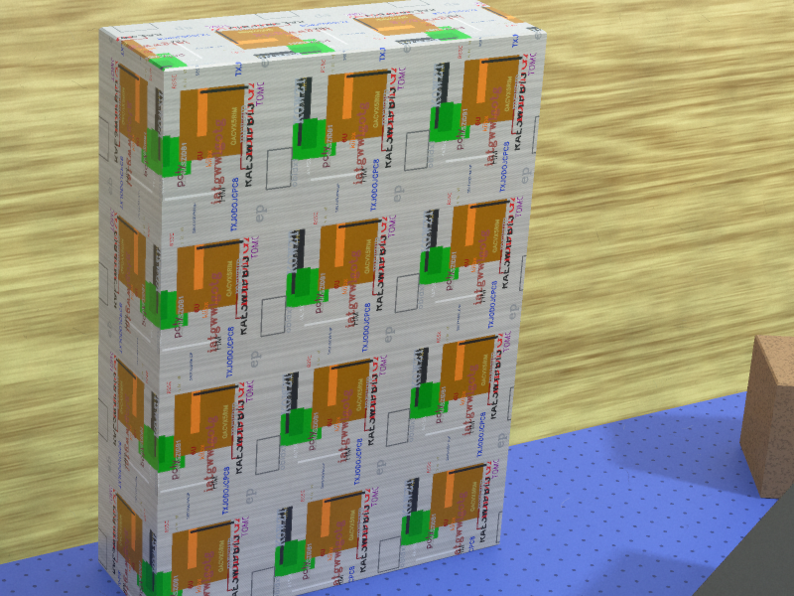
1. Distance of the surface at (88, 268) from the lens, in centimetres?
Around 113.5 cm.
2. Pick the farther one: the surface at (351, 502) or the surface at (10, 379).
The surface at (10, 379).
3. How far is the surface at (537, 212) from where the picture was taken, in centimetres?
Around 129.8 cm.
4. How far is the surface at (88, 336) beyond the surface at (215, 141) as seen from the camera, in centimetres?
Around 45.7 cm.
5. how far away is the box at (309, 291) from the camera in this shot
Answer in centimetres.
Around 74.0 cm.
6. Estimate how far from the lens the surface at (309, 527) is. Answer in centimetres.
Around 78.2 cm.
